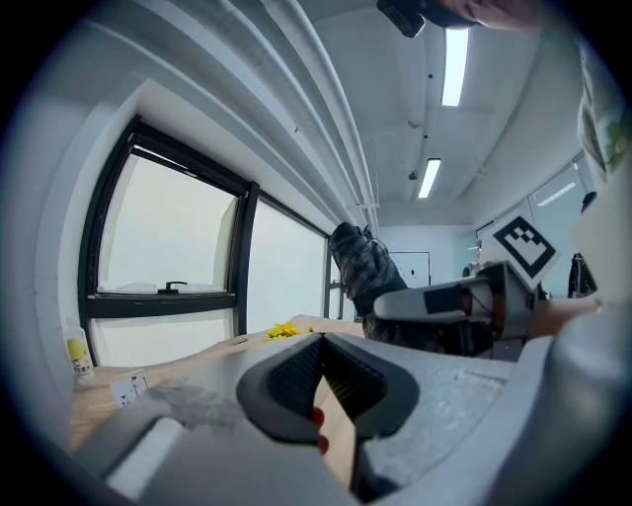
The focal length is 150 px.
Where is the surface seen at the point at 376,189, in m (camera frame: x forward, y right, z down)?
(3.119, 1.349, -1.506)

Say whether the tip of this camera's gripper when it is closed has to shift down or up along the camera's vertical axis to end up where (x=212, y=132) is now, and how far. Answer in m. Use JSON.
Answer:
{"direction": "up", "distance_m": 0.688}

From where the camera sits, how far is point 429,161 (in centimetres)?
163.7

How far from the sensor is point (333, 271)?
2.724 metres

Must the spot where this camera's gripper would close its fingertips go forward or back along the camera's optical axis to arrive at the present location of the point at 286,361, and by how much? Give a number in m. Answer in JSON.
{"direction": "back", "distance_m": 0.047}

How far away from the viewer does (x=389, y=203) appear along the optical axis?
357.6cm

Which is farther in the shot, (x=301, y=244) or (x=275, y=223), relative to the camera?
(x=301, y=244)

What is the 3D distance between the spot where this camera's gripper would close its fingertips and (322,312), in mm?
2362

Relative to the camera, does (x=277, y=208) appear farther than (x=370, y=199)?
No

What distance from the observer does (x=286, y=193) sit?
1205 millimetres

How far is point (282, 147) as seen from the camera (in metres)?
0.943

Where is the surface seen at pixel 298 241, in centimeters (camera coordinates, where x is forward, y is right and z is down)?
(176.7, -22.7, -16.0)

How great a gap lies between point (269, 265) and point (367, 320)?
1.283m

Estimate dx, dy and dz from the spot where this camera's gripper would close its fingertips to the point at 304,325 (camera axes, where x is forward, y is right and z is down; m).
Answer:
(0.864, -0.098, 0.437)

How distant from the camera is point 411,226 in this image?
324.8 cm

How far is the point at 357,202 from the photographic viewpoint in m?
1.701

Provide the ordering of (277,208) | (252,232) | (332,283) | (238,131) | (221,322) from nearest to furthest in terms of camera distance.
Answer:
(238,131), (221,322), (252,232), (277,208), (332,283)

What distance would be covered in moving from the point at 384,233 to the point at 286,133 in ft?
10.833

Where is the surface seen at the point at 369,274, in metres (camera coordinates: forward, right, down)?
(0.160, 0.058, 0.022)

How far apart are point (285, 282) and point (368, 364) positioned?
5.037 ft

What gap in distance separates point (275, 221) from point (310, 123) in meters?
0.912

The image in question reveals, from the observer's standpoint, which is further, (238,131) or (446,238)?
(446,238)

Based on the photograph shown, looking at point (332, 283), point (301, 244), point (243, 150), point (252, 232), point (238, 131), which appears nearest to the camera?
point (238, 131)

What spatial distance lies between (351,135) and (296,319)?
1365mm

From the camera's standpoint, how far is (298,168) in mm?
1158

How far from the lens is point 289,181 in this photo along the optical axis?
3.481 ft

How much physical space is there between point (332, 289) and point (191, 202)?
2.401 metres
